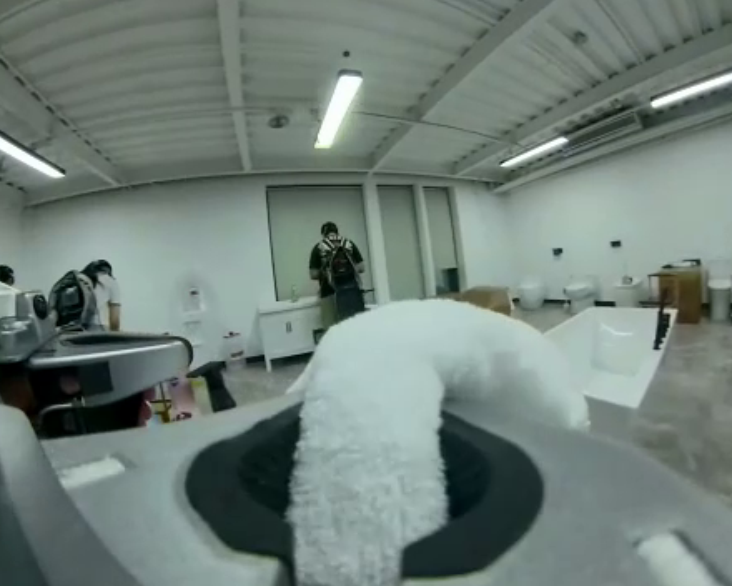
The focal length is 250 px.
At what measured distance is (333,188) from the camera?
153.45 inches

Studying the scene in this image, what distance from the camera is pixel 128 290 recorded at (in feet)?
8.784

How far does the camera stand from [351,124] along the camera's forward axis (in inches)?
104.95

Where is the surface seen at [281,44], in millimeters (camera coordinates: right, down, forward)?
(-627, -1831, 1310)

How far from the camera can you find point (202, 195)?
304.6 cm

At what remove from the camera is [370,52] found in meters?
1.541

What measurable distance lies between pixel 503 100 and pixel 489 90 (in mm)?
324

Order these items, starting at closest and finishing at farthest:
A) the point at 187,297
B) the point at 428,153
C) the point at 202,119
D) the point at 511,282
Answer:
the point at 202,119 < the point at 187,297 < the point at 428,153 < the point at 511,282

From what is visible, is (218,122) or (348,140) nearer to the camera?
(218,122)

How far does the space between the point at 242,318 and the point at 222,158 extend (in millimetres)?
2255

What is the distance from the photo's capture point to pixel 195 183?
2.996 meters

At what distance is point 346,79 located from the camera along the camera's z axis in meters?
1.487

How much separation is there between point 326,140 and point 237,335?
272.2 cm

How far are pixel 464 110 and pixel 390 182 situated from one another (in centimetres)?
184.6

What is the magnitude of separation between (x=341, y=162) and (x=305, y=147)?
687 mm

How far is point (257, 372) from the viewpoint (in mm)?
3039

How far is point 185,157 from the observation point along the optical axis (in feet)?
8.601

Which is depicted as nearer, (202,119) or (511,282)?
(202,119)

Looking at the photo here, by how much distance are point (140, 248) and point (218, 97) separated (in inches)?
92.20

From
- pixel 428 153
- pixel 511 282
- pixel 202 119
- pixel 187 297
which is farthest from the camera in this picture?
pixel 511 282

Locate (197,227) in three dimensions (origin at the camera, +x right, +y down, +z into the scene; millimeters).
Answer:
(-2353, -874, 3046)

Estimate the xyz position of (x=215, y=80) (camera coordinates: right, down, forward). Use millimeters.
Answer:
(-1288, -1771, 1516)

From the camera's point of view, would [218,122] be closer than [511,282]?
Yes
